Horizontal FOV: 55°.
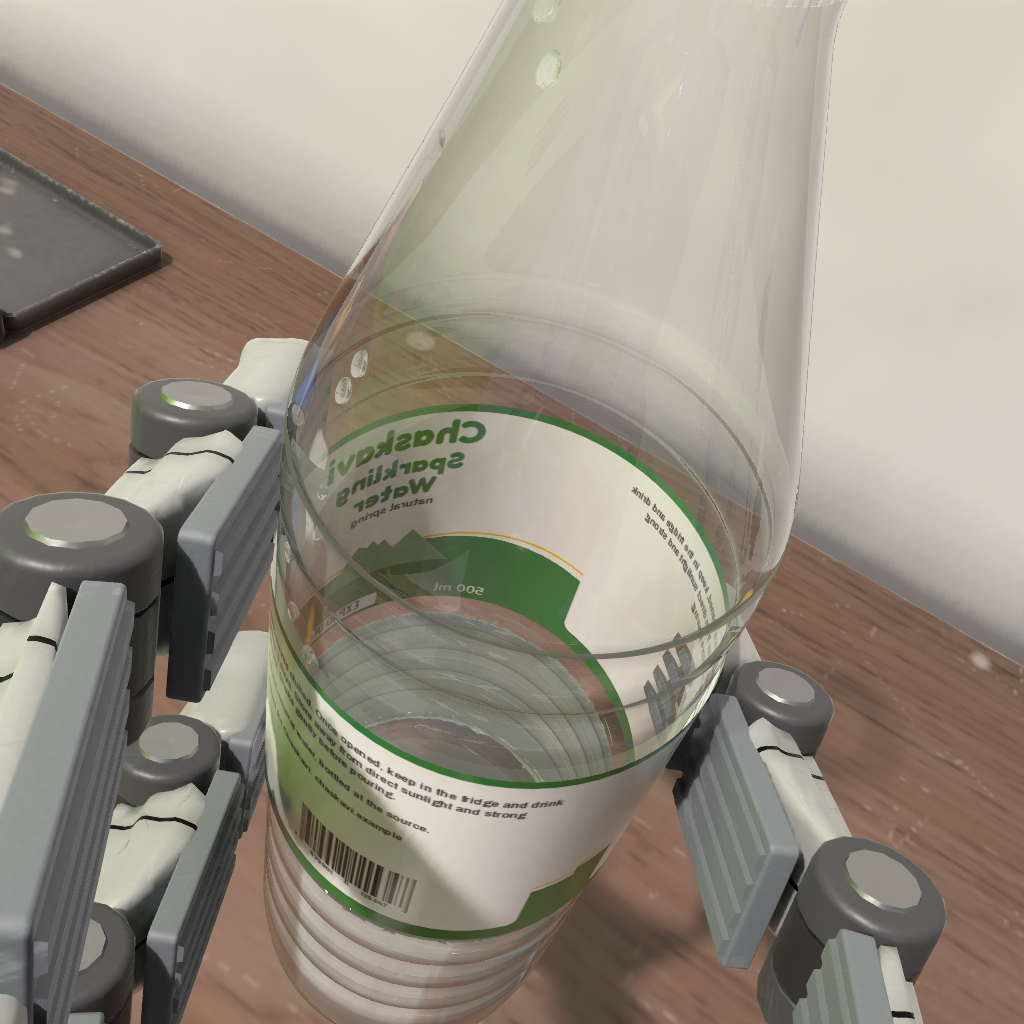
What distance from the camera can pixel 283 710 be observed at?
0.129 meters

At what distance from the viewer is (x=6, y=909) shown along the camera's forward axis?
52 millimetres

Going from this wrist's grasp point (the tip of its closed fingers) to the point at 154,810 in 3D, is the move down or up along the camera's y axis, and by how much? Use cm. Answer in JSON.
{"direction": "down", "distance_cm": 1.9}

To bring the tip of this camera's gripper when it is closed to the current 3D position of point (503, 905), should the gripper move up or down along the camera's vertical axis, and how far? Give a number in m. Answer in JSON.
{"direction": "down", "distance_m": 0.034}

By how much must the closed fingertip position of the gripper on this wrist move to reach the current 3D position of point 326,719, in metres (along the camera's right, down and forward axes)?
(-0.017, 0.004, -0.036)

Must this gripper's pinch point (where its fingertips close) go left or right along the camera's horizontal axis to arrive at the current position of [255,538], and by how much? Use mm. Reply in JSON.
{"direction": "left", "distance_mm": 24}

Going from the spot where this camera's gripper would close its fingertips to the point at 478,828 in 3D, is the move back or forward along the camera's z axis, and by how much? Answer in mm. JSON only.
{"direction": "back", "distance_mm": 34}

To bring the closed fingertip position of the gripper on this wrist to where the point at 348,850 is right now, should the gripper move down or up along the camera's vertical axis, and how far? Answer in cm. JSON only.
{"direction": "down", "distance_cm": 2.5}

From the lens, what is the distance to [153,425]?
0.374 feet

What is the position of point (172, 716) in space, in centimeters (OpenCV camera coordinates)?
(-5.1, 3.1, 14.7)

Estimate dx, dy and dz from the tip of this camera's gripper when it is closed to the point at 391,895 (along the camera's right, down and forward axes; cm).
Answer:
(-1.2, 3.3, -1.6)

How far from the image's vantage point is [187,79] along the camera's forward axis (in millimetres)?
414

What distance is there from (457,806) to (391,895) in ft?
0.101

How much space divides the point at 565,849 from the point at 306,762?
36 mm

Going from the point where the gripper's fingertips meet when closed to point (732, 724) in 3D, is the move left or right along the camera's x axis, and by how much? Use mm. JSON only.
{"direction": "right", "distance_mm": 35}

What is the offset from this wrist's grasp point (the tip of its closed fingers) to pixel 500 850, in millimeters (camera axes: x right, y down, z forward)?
(4, 22, -29)

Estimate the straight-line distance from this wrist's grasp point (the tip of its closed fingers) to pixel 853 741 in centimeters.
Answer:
18.9

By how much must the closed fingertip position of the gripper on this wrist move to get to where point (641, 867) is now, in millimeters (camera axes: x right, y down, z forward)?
(39, 72, 104)

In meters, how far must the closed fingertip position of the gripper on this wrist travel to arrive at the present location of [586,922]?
0.124

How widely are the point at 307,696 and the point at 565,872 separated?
4.7cm
